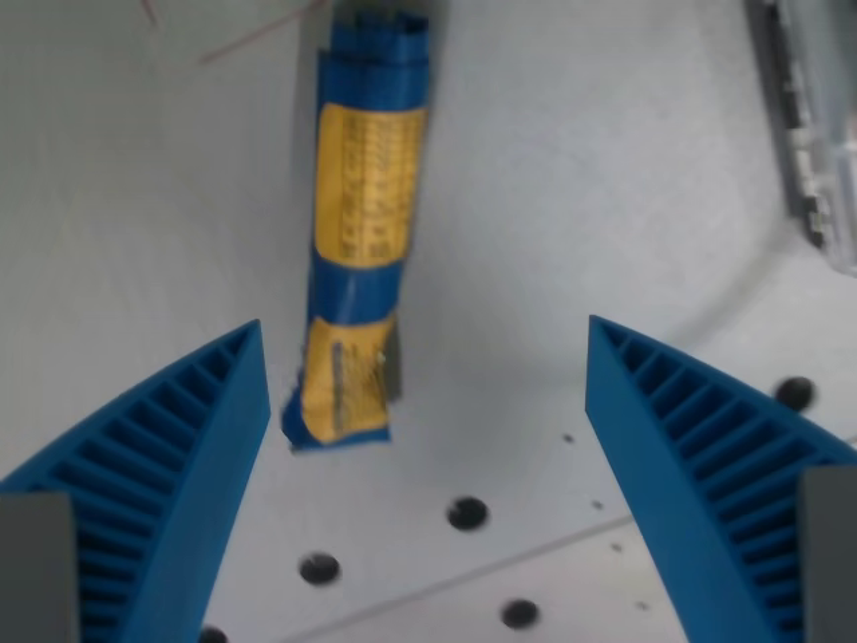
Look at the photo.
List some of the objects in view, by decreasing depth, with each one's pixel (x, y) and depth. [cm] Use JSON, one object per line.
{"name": "clear plastic case", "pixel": [821, 35], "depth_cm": 25.4}
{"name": "blue and yellow wrapper", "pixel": [374, 75], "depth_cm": 23.4}

